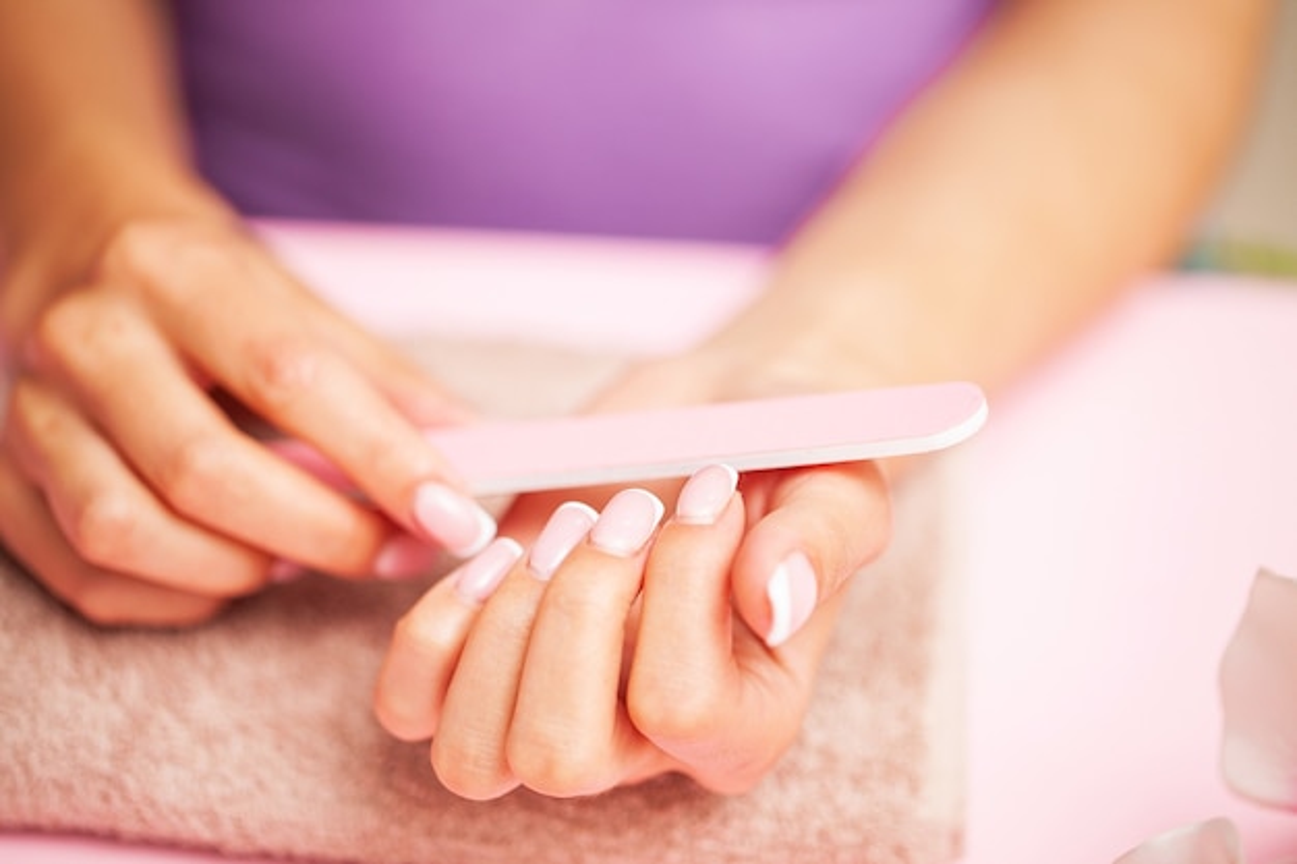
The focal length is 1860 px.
Q: closest to cam between the spot at pixel (1289, 653) and the spot at pixel (332, 734)? Reply in plain English.
A: In this photo, of the spot at pixel (1289, 653) and the spot at pixel (332, 734), the one closer to the camera is the spot at pixel (1289, 653).
Q: Not the pixel distance, the real one: how far is the pink nail file at (697, 438) from the spot at pixel (1289, 653)? A rough figure will do. Reply in plain English.
A: The straight-line distance between the pink nail file at (697, 438) and the spot at pixel (1289, 653) is 118 mm.
Q: What's the range from the camera to the pink nail file at (697, 438)? A rough figure will do. Reply in plain English.
A: The camera's distance to the pink nail file at (697, 438) comes out to 368 mm.
Q: How far is the spot at pixel (108, 529) from where the picture was taken? A rough figure will do. Reply in plain English.
A: The spot at pixel (108, 529) appears at a camera distance of 393 mm.
Q: How far does the spot at pixel (332, 734) sit from the spot at pixel (108, 529)? A rough figure will do. Reply in plain English.
A: A straight line from the spot at pixel (108, 529) to the spot at pixel (332, 734) would be 65 mm long.
Q: What depth does the camera see the spot at pixel (463, 597) at? A rough figure will do. Reply in plain English.
A: Along the camera's viewing axis, the spot at pixel (463, 597) is 356 mm out.
